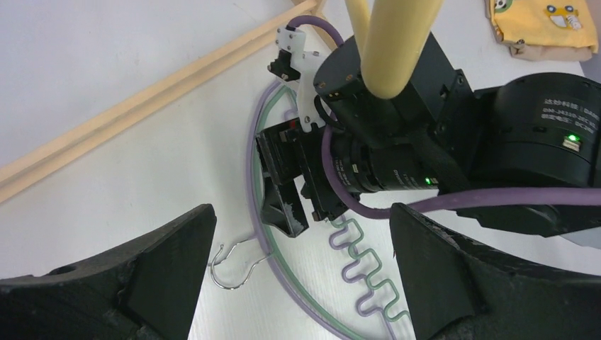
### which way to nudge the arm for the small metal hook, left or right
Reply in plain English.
I'm going with left.

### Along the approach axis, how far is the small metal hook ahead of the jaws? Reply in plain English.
48 mm more.

